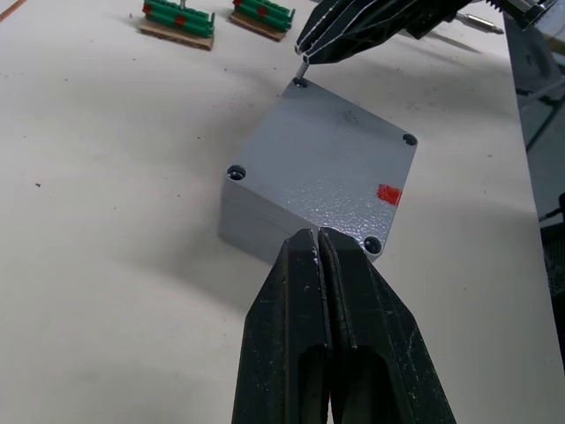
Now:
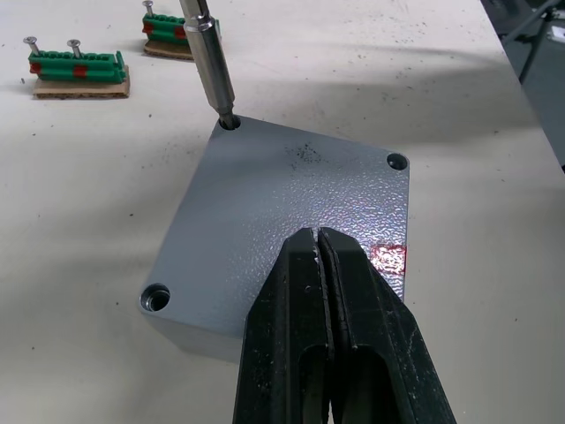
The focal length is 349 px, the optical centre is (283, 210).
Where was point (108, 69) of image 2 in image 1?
[201, 24]
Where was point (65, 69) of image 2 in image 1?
[169, 15]
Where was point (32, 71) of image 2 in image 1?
[143, 10]
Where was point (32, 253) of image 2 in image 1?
[122, 144]
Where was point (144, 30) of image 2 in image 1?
[234, 2]
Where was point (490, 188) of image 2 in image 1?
[473, 193]
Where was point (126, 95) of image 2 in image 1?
[209, 49]
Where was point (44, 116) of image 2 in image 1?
[143, 47]
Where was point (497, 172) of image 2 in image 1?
[482, 183]
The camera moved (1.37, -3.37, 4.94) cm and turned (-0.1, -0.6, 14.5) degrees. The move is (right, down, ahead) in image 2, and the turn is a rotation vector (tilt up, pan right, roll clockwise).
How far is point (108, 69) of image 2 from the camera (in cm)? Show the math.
Match in image 1: (201, 24)
Lens distortion: small
Corrected for the turn = (201, 24) rotated by (0.1, 0.6, -14.5) degrees = (161, 50)
Parallax in x = 161 - 108 = 53 px
Pixels from centre = 161 - 283 = -122 px
Depth = (focal length * move right - pixels from centre * move ahead) / parallax = (349 * 1.37 - (-122) * 4.94) / 53 = (478.13 - (-602.68)) / 53 = 1080.81 / 53 = 20.4 cm
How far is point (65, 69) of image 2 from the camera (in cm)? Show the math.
Match in image 1: (169, 15)
Lens distortion: small
Corrected for the turn = (169, 15) rotated by (0.1, 0.6, -14.5) degrees = (128, 49)
Parallax in x = 128 - 65 = 63 px
Pixels from centre = 128 - 283 = -155 px
Depth = (focal length * move right - pixels from centre * move ahead) / parallax = (349 * 1.37 - (-155) * 4.94) / 63 = (478.13 - (-765.7)) / 63 = 1243.83 / 63 = 19.7 cm
